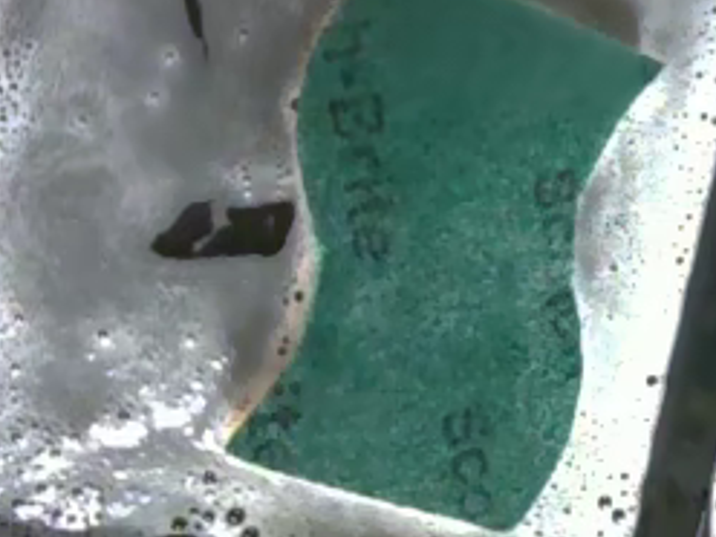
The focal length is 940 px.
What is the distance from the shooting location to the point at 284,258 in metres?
0.226

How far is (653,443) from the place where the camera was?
0.232 metres

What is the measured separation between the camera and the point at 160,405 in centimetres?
22.8

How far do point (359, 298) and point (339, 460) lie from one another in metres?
0.035

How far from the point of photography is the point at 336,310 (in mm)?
206

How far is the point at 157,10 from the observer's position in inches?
8.63

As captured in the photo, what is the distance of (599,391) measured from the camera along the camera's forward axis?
230 mm

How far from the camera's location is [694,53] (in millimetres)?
223

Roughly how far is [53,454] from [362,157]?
0.096 metres

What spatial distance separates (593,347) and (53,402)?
12.4cm

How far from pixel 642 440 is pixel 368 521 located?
0.233 feet

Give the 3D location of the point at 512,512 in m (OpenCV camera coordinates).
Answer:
(0.036, 0.056, 0.214)

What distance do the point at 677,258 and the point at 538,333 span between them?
0.045m

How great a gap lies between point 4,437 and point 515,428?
0.367 feet

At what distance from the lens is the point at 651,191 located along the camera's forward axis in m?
0.226

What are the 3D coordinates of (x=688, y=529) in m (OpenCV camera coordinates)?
(0.085, 0.069, 0.233)

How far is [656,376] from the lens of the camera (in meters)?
0.230

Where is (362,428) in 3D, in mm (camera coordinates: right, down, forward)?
(2, 35, 208)
